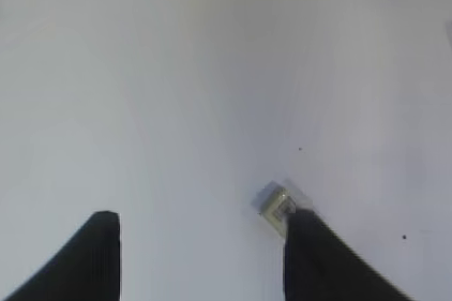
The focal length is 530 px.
To reach the eraser at pixel (273, 206), the hand has to go right.
Ignoring sideways offset, the eraser at pixel (273, 206) is ahead of the fingertips along the gripper's axis by 7 in.
